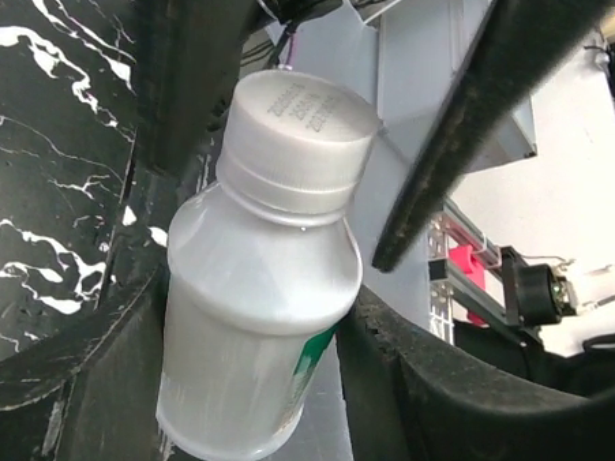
the point at (300, 364) camera range:
12.3 cm
the point at (411, 367) vs the point at (93, 259) nearer:
the point at (411, 367)
the point at (510, 220) behind the point at (269, 190) (depth):
210.3 cm
the point at (124, 53) camera depth:
38.5 cm
